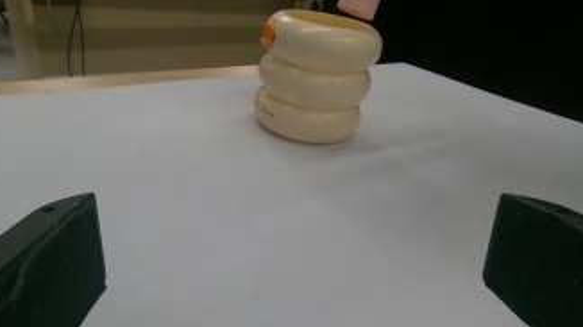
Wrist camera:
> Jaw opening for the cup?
~10cm.
